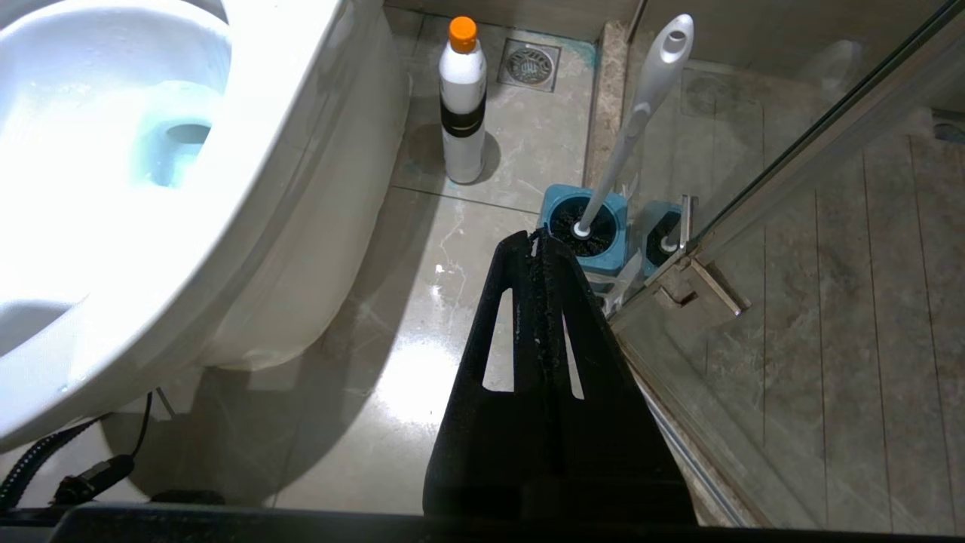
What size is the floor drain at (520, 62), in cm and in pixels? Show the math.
Physical size ≈ 9.9 cm
Opposite edges: (501, 59), (556, 70)
Size in pixels = √((556 - 501)² + (70 - 59)²) = 56 px
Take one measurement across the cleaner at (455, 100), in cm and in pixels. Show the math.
Physical size ≈ 5.6 cm
Opposite edges: (440, 100), (485, 100)
Size in pixels = 485 - 440 = 45 px
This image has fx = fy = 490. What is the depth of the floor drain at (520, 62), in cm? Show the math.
Depth = focal length × physical size / size in pixels = 490 × 9.9 / 56 = 86.6 cm
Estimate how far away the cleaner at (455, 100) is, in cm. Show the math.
Depth = focal length × physical size / size in pixels = 490 × 5.6 / 45 = 61.0 cm
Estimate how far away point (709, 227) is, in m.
0.366
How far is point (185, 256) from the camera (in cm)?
30.8
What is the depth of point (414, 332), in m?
0.700
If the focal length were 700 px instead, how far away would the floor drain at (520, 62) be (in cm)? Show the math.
Depth = focal length × physical size / size in pixels = 700 × 9.9 / 56 = 123.8 cm
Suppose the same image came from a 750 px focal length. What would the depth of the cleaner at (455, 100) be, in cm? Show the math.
Depth = focal length × physical size / size in pixels = 750 × 5.6 / 45 = 93.3 cm
